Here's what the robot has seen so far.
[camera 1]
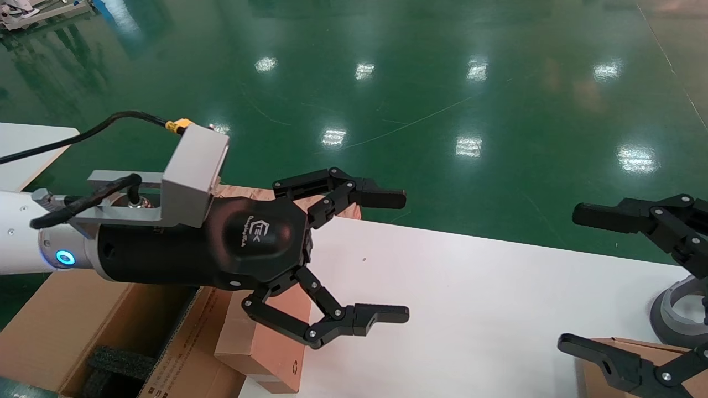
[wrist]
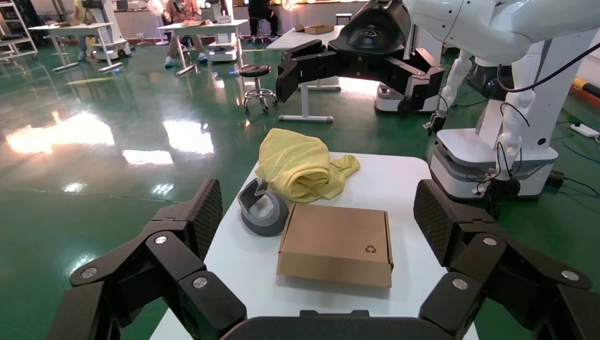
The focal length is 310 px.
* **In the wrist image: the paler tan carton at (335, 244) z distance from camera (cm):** 59
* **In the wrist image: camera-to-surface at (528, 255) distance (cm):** 10
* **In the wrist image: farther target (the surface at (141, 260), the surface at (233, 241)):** surface at (233, 241)
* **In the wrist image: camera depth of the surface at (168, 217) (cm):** 12
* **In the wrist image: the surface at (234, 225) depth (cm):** 73
